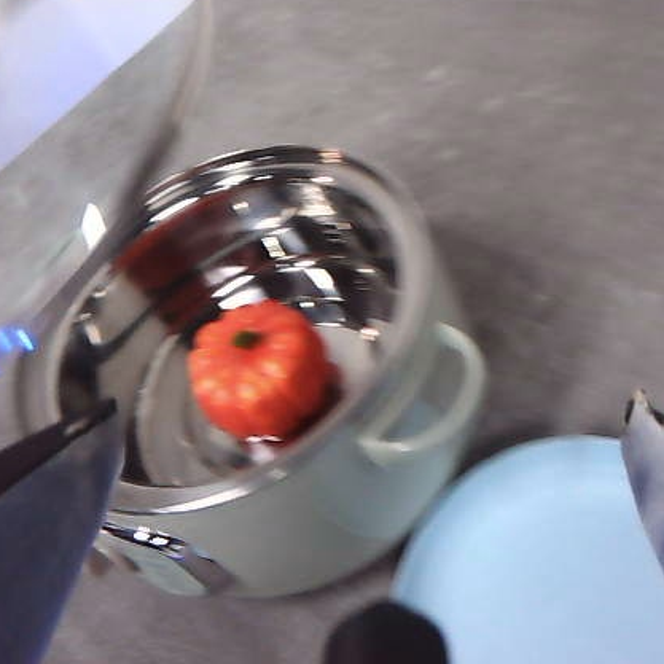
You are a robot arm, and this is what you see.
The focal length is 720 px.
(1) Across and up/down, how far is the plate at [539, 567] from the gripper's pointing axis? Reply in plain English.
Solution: The sideways and vertical offset from the gripper's axis to the plate at [539, 567] is 8.6 cm to the right and 20.6 cm down.
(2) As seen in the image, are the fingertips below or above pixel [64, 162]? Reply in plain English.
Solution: In the image, the fingertips are below pixel [64, 162].
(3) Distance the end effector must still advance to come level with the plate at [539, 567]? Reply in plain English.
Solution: 18.3 cm in the pointing direction.
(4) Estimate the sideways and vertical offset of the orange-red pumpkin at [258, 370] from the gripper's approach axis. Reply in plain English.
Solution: The gripper should go 6.2 cm to the left and 11.0 cm down.
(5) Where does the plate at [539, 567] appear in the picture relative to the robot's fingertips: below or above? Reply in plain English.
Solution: The plate at [539, 567] appears below the robot's fingertips in the picture.
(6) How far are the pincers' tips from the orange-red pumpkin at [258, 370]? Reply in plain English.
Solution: 25.5 cm away.
